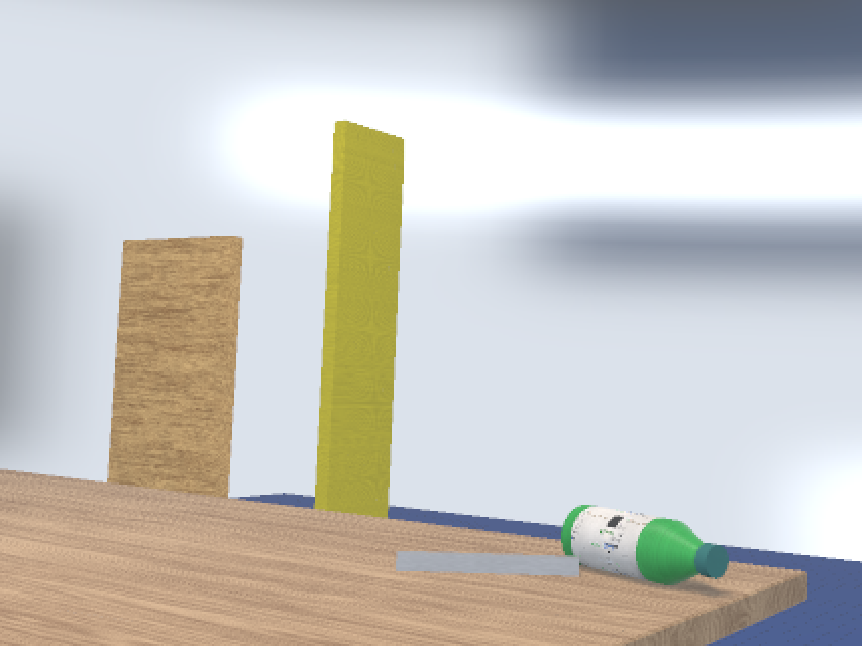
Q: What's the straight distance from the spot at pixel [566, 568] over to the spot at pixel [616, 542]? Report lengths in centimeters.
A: Approximately 5.6 cm.
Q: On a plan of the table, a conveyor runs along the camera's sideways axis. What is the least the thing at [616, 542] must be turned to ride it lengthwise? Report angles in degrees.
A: Approximately 57°.
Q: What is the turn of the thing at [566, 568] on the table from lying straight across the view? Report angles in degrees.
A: Approximately 1°.
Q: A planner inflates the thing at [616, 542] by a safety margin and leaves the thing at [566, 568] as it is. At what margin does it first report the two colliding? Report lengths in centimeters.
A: Approximately 1.2 cm.
